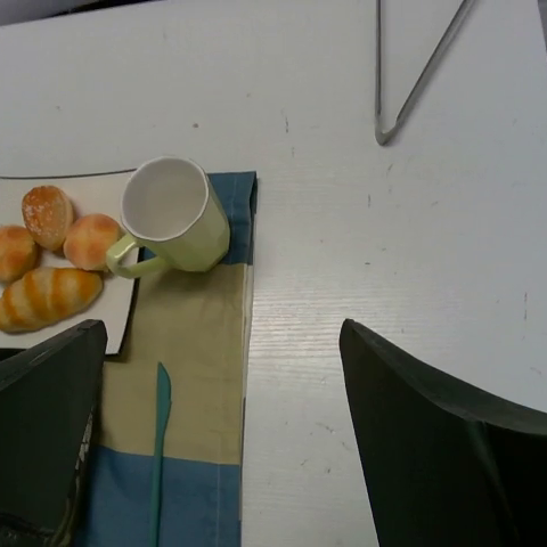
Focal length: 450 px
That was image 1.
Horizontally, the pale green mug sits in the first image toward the left.
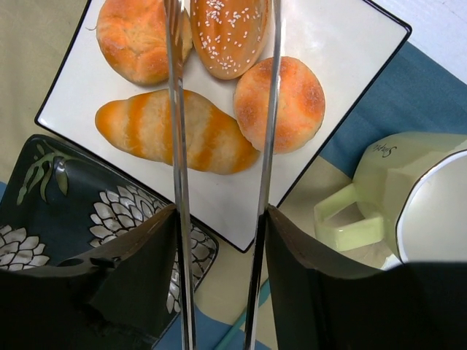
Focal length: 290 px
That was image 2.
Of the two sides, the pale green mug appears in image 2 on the right.
